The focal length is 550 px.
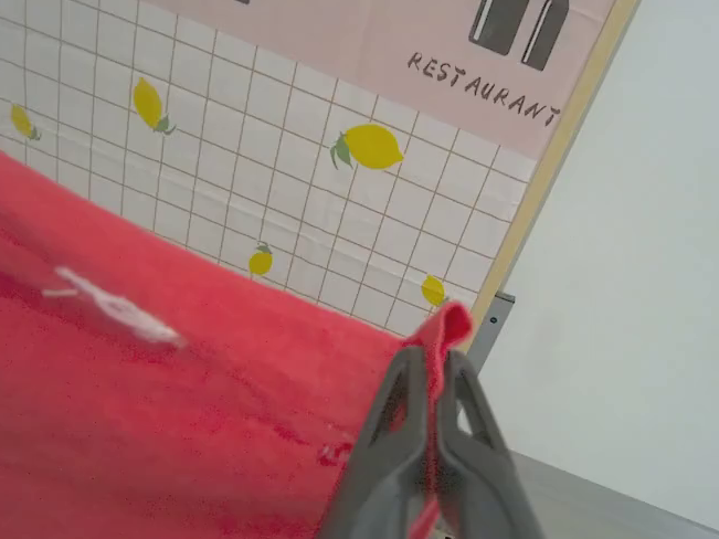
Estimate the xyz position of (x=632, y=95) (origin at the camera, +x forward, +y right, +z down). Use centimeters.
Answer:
(71.8, 36.7, -23.4)

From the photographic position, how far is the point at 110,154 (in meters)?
0.766

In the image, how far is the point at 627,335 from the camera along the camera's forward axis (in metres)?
0.838

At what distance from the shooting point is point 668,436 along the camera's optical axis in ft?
2.889

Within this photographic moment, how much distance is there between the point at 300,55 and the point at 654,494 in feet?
3.076

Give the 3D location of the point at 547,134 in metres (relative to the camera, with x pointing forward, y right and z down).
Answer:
(0.604, 0.210, -0.151)

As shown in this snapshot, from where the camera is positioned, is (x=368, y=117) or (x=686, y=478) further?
(x=686, y=478)

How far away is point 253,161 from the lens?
0.713 m

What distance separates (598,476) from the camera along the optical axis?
3.113 feet

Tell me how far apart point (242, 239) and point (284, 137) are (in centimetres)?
15.4

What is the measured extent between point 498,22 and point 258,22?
26.8 centimetres

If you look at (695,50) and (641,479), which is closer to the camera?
(695,50)

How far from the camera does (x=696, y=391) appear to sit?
83.7cm

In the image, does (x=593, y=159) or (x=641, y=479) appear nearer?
(x=593, y=159)

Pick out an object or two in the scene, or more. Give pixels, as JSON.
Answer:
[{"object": "garment", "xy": [34, 450]}]

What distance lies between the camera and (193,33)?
2.216ft

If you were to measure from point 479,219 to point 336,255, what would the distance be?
0.194 meters

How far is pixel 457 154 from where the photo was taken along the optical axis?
2.094 feet
